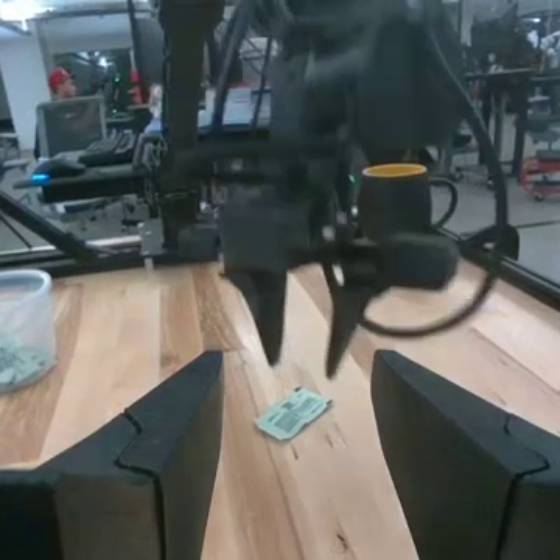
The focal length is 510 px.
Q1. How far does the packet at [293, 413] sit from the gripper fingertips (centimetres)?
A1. 30

